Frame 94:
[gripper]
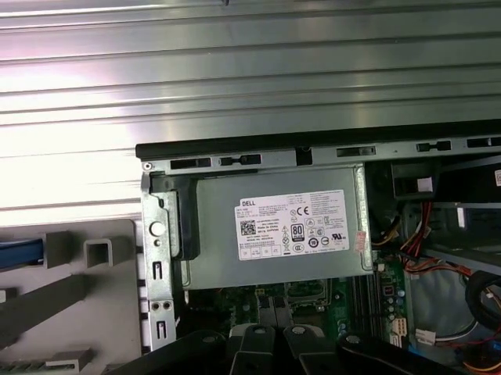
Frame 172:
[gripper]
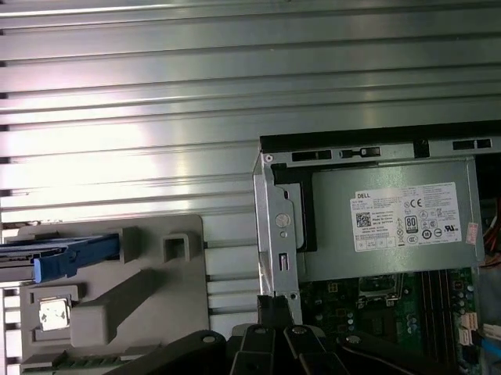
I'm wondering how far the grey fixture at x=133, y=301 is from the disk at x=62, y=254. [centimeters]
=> 9.6 centimeters
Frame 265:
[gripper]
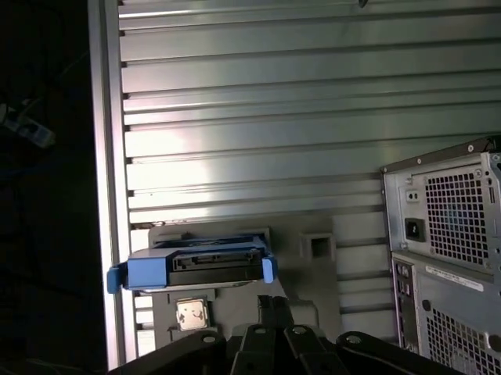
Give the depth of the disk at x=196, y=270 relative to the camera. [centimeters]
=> 21.6 centimeters
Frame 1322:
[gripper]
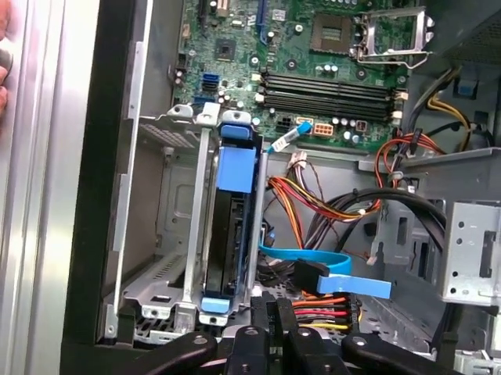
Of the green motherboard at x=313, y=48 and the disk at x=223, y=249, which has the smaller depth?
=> the disk
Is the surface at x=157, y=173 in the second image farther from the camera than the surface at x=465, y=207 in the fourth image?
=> yes
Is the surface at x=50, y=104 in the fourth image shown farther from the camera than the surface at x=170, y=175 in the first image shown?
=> yes
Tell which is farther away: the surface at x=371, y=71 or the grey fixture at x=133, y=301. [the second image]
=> the surface at x=371, y=71
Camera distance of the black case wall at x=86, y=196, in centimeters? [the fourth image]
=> 17.0 centimeters
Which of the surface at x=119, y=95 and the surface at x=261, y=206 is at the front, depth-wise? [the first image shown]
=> the surface at x=261, y=206
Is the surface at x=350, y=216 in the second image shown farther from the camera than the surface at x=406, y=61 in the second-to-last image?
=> no
